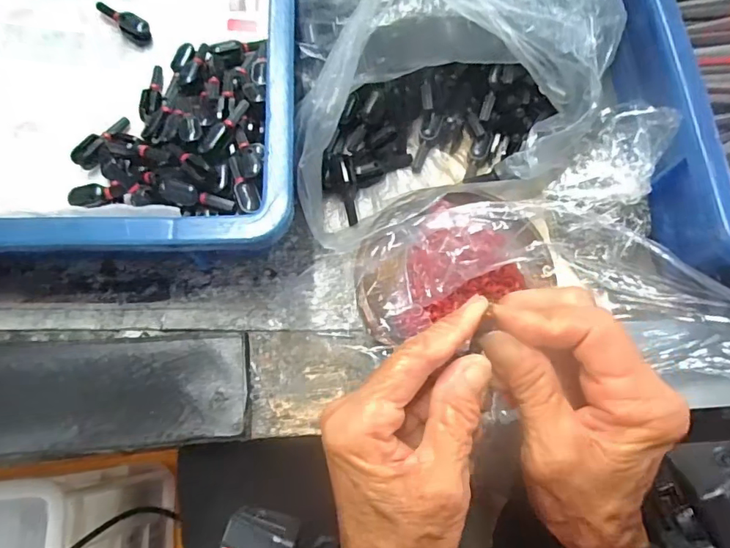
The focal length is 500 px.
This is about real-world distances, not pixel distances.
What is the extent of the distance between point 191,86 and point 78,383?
0.636 ft

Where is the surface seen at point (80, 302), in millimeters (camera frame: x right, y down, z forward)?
(-173, 17, 302)

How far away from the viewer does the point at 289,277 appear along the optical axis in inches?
12.12

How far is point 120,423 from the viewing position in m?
0.274

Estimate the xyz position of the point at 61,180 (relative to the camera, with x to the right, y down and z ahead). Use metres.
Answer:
(-0.188, -0.058, 0.306)

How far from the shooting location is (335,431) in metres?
0.188

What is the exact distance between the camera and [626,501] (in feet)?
0.637

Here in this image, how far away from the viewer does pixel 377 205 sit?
1.055 feet

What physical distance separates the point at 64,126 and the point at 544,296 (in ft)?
1.028

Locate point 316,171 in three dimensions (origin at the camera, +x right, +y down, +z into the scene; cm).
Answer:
(-2.8, -6.0, 29.0)

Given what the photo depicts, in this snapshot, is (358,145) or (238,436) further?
(358,145)

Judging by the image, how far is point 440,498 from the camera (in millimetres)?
182

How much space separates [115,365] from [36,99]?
0.193m

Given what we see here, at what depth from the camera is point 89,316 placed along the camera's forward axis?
0.296 meters

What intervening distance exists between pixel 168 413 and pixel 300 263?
0.374 feet

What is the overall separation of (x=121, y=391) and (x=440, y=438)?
0.185 meters

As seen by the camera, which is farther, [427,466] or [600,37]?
[600,37]

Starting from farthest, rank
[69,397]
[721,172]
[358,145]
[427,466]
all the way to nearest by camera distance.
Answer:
1. [358,145]
2. [69,397]
3. [721,172]
4. [427,466]

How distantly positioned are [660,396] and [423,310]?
12.7 cm

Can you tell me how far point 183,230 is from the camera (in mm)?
237

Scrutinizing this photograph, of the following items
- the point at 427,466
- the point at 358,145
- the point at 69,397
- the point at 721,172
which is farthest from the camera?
the point at 358,145

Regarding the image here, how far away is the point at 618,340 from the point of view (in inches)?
7.48

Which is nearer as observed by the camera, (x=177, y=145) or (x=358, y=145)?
(x=177, y=145)
